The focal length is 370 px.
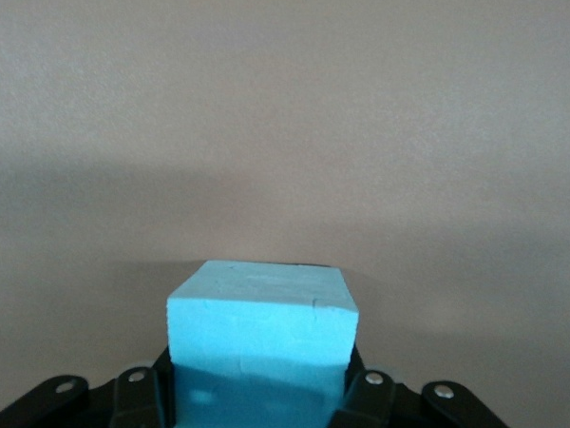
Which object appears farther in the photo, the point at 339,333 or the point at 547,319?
the point at 547,319

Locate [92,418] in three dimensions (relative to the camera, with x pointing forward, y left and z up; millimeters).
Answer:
(103, 54, -57)

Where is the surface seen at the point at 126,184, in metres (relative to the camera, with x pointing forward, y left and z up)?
(0.167, 0.072, 0.014)

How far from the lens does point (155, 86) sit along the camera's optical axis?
0.163m

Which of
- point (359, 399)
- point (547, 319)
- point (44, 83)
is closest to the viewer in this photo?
point (359, 399)

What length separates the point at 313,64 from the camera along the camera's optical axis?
0.165 m

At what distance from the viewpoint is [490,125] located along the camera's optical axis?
0.172m

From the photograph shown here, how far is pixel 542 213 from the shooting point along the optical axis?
0.178 m

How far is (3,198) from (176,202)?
3.04 inches

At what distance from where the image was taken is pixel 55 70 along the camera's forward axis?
161mm

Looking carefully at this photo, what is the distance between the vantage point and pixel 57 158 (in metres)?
0.165

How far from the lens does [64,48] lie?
0.525 ft

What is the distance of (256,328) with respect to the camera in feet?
0.390

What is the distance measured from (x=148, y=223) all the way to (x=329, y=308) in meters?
0.096

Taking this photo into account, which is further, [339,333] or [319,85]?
[319,85]

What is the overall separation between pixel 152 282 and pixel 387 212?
115mm

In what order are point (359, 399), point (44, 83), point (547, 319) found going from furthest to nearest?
1. point (547, 319)
2. point (44, 83)
3. point (359, 399)

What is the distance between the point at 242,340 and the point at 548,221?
0.159m

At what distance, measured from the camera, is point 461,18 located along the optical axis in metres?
0.166

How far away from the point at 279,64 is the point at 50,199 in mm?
120

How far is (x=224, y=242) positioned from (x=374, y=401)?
0.317 feet

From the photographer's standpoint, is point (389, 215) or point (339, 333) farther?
point (389, 215)

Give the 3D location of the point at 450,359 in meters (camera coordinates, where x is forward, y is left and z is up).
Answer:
(0.183, -0.084, -0.073)
